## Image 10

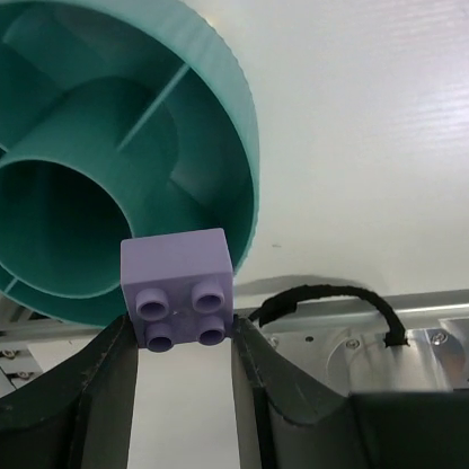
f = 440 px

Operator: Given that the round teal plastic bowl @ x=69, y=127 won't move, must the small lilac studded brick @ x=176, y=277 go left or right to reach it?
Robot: left
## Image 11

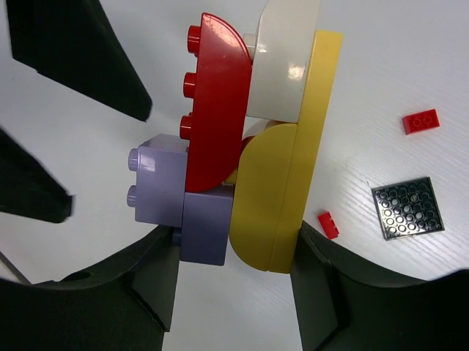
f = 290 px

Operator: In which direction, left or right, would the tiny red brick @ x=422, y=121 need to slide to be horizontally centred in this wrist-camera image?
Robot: left
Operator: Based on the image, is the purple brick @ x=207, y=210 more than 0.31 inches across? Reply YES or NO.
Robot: YES
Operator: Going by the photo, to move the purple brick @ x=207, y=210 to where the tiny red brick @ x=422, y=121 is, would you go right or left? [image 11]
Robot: right
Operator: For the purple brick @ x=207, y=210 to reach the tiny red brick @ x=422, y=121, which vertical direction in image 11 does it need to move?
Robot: up
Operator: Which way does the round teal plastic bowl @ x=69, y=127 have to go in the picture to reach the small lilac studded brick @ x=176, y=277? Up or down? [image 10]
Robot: down
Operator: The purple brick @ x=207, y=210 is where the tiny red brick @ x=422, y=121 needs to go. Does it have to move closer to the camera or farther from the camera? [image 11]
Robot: closer
